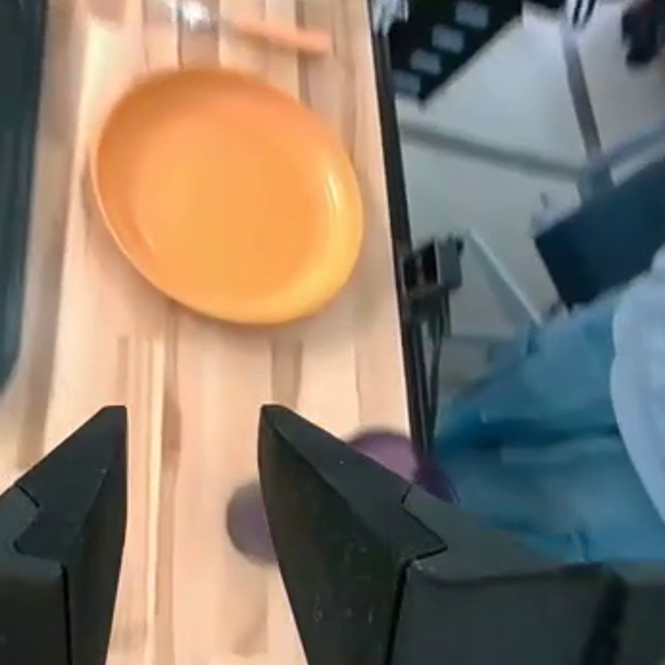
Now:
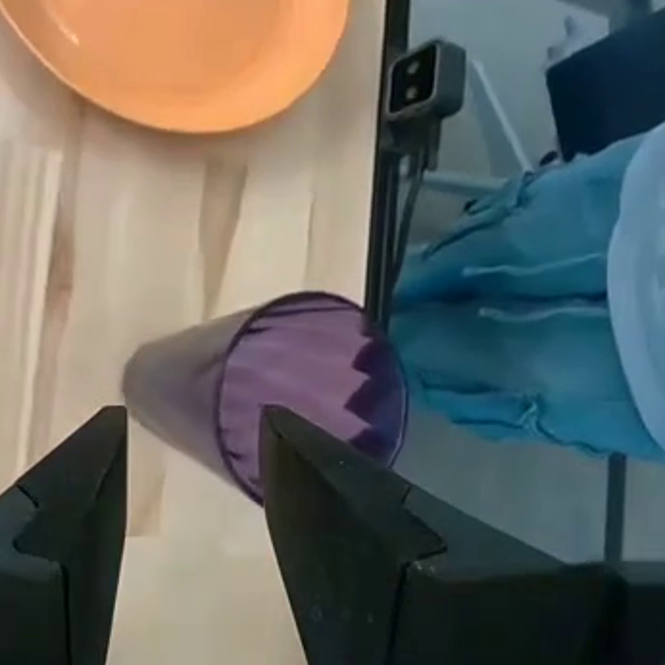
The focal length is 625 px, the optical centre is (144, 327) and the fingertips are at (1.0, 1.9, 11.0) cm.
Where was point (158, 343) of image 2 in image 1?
[249, 486]
